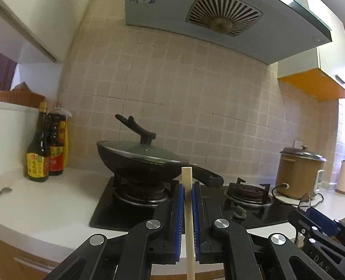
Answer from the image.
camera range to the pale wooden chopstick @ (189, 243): 11.9 cm
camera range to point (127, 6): 62.6 cm
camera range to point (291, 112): 102.4 cm
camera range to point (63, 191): 48.7 cm
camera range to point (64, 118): 64.1 cm
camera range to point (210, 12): 63.6 cm
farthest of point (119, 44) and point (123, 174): Point (119, 44)
